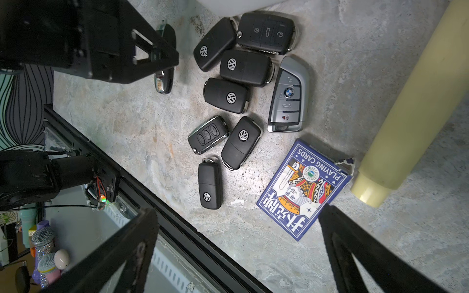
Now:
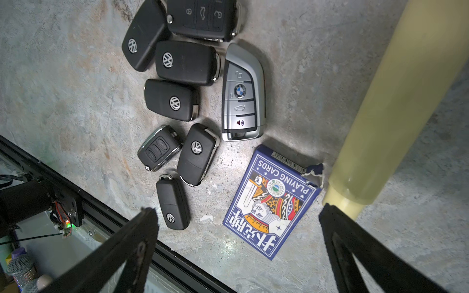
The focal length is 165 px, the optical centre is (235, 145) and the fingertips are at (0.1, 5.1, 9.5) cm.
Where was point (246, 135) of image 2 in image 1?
[289, 128]
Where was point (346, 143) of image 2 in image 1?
[374, 142]
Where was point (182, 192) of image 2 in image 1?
[220, 176]
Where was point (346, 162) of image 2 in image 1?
[374, 155]
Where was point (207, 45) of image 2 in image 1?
[267, 56]
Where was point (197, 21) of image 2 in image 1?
[261, 38]
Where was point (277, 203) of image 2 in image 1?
[311, 187]
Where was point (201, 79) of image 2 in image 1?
[257, 81]
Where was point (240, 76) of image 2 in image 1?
[291, 81]
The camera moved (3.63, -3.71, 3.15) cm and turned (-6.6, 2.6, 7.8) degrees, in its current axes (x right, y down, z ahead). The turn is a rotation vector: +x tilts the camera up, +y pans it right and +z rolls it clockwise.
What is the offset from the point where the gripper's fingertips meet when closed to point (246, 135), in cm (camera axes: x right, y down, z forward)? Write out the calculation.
Match in image 1: (289, 128)
Lens distortion: small
Without the rotation = (289, 128) rotated by (6.6, -2.6, -7.8) degrees = (278, 102)
Parallax in y = 102 - 135 = -33 px
Pixels from centre = 102 - 145 = -43 px
Depth = (focal length × move down - pixels from centre × move ahead) / parallax = (165 × (-3.71) - (-43) × 3.15) / (-33) = (-612.15 - (-135.45)) / (-33) = -476.7 / (-33) = 14.4 cm
Right of the camera = (x - centre x) × depth / focal length = (246 - 235) × 14.4 / 165 = 1.0 cm
Down from the camera = (y - centre y) × depth / focal length = (135 - 145) × 14.4 / 165 = -0.9 cm
Offset = (right, down, depth) - fingertips = (1.0, -0.9, 14.4) - (0.1, 5.1, 9.5) = (0.9, -6.0, 4.9) cm
Would closing now pinch that exact spot? no
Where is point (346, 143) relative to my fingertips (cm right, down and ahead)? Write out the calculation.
Match in image 1: (374, 142)
Lens distortion: small
Without the rotation = (374, 142) rotated by (6.6, -2.6, -7.8) degrees = (361, 105)
Parallax in y = 105 - 143 = -38 px
Pixels from centre = 105 - 145 = -40 px
Depth = (focal length × move down - pixels from centre × move ahead) / parallax = (165 × (-3.71) - (-40) × 3.15) / (-38) = (-612.15 - (-126)) / (-38) = -486.15 / (-38) = 12.8 cm
Right of the camera = (x - centre x) × depth / focal length = (346 - 235) × 12.8 / 165 = 8.6 cm
Down from the camera = (y - centre y) × depth / focal length = (143 - 145) × 12.8 / 165 = -0.2 cm
Offset = (right, down, depth) - fingertips = (8.6, -0.2, 12.8) - (0.1, 5.1, 9.5) = (8.5, -5.3, 3.3) cm
Would closing now pinch that exact spot? no
